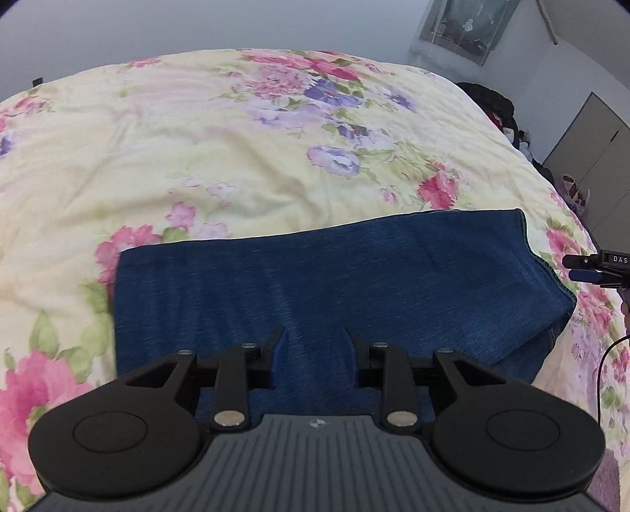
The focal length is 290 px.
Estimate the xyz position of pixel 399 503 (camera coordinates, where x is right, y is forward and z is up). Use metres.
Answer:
(0.014, 0.037, -0.041)

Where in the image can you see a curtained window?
(465,28)

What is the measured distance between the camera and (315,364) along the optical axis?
0.210m

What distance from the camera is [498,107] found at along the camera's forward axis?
68.46 inches

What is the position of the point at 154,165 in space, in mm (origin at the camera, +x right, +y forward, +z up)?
(-190, 292, 115)

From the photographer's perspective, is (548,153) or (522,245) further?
(548,153)

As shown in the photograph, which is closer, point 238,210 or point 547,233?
point 238,210

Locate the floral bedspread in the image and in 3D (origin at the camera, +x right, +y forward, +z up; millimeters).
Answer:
[196, 157], at (-145, 314, 127)

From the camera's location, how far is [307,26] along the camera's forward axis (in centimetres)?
134.3

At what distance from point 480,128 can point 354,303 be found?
0.639 meters

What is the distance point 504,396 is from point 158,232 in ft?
0.940

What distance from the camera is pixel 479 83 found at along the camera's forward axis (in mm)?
2004

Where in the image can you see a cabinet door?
[591,149]

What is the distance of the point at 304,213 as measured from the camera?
305 mm

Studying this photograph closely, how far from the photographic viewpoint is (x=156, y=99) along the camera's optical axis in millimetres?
377

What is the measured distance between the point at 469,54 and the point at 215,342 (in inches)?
107.81

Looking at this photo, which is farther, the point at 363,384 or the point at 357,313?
the point at 357,313

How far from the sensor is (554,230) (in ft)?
1.452

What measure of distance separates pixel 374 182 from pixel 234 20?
5.260 feet

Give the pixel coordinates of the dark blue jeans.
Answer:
(335, 284)

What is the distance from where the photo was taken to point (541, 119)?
80.80 inches
